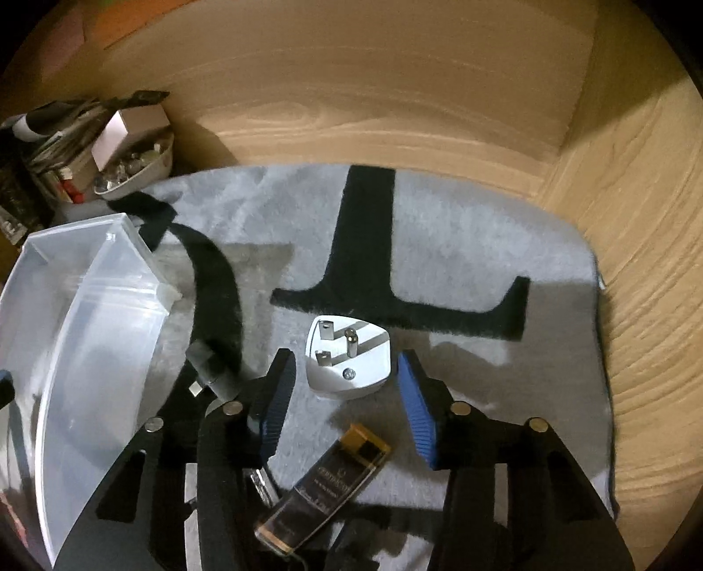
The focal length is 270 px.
camera proximity the spot at (x=426, y=438) vs the dark lighter-like case at (x=325, y=488) ... The spot at (x=426, y=438)
depth reading for the white plug adapter at (x=347, y=363) ... 11.6cm
camera depth of the spot at (x=174, y=360) ... 13.9cm
closer to camera (the spot at (x=422, y=360) vs the spot at (x=436, y=240)) ... The spot at (x=422, y=360)
